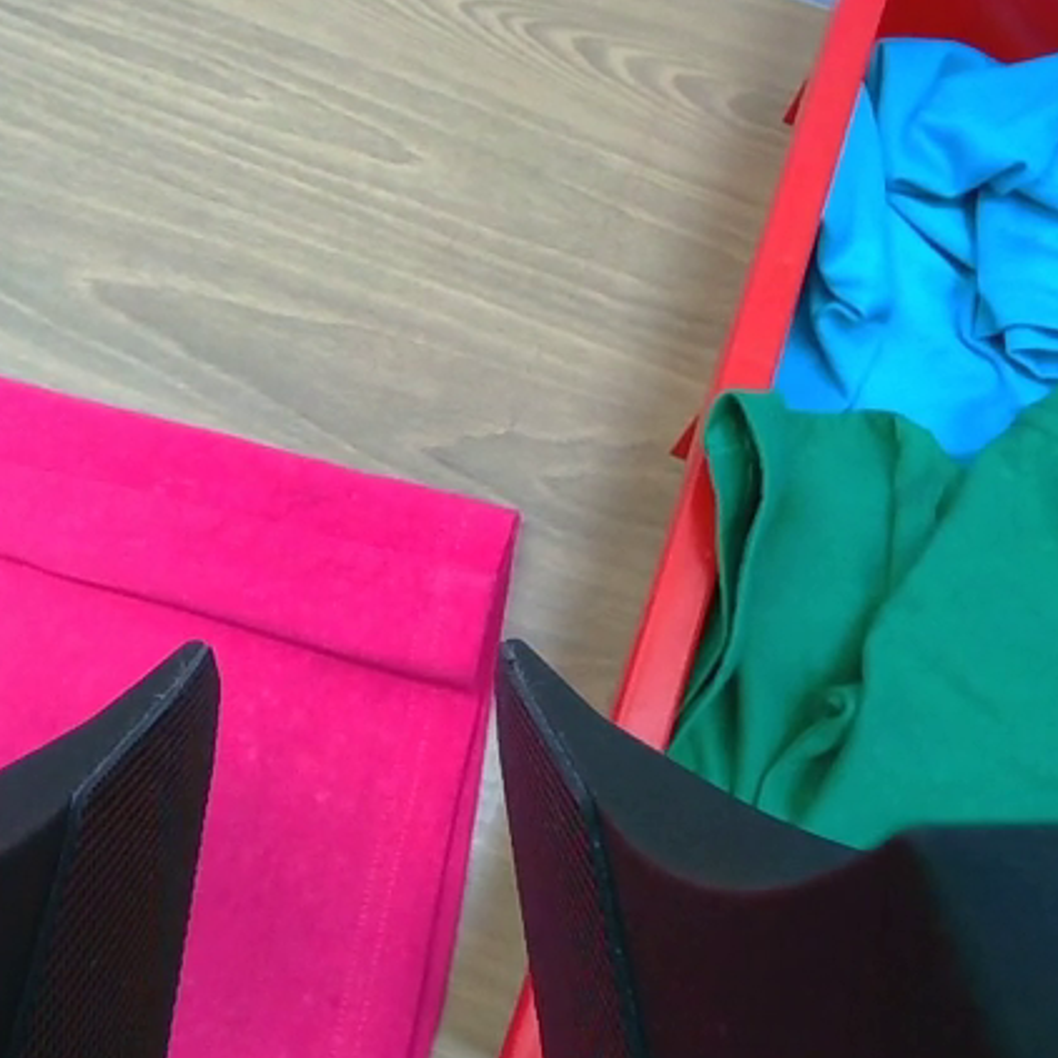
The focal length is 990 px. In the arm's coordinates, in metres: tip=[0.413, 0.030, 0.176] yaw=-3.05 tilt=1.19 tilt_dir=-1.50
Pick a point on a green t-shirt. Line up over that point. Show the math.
Green t-shirt: pixel (943, 640)
Where the gripper would land: (349, 765)
Offset right in the image ≈ 0.148 m
Offset up in the image ≈ 0.022 m
Image right, in the arm's axes = (cos(yaw), sin(yaw)) = (cos(-3.05), sin(-3.05)) = (-0.996, -0.091)
Image up, in the arm's axes = (-sin(yaw), cos(yaw)) = (0.091, -0.996)
Move = offset right × image right + offset up × image up = 0.148 × (-0.996, -0.091) + 0.022 × (0.091, -0.996) = (-0.145, -0.035) m
Target = tip + move = (0.413, 0.030) + (-0.145, -0.035) = (0.268, -0.005) m
Length of the move = √((-0.145)² + (-0.035)²) = 0.149 m
Lined up already (within 0.02 m)? 0.149 ≥ 0.02, so no
